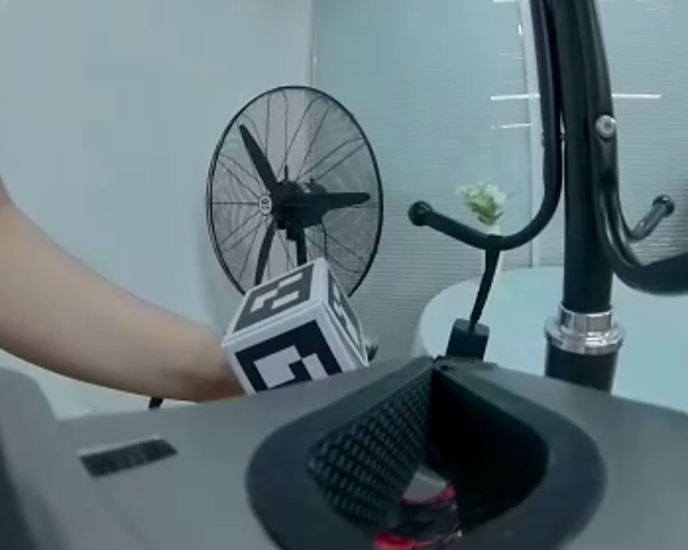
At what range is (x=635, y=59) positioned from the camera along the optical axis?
2.003 feet

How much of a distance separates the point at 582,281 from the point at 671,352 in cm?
55.1

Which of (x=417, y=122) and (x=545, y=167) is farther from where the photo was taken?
(x=417, y=122)

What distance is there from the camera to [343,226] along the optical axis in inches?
38.36

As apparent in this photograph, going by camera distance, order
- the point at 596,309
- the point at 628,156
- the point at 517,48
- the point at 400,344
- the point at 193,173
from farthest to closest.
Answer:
the point at 400,344, the point at 193,173, the point at 517,48, the point at 628,156, the point at 596,309

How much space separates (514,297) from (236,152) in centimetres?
109.4

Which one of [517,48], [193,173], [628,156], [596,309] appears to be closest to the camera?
[596,309]

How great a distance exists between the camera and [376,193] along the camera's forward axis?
78.9cm

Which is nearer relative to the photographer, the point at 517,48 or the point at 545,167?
the point at 545,167

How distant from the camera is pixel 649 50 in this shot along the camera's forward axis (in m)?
0.559

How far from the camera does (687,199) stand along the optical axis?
0.668 meters

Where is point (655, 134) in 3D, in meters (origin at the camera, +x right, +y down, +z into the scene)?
(1.228, -0.517, 0.670)

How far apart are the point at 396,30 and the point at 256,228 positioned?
1099 mm

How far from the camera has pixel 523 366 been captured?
1.606 feet

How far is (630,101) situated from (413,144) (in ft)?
3.218

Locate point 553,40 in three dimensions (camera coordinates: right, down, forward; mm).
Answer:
(125, -146, 116)

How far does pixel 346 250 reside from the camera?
0.961 metres

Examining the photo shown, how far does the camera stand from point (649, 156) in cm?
71.2

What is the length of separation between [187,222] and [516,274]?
4.497 ft

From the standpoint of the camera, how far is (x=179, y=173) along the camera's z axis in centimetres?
120.8

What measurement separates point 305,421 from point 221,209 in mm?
1230

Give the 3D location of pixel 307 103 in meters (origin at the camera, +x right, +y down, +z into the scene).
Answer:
(-0.143, -0.543, 0.880)

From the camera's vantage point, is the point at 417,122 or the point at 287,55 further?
the point at 287,55
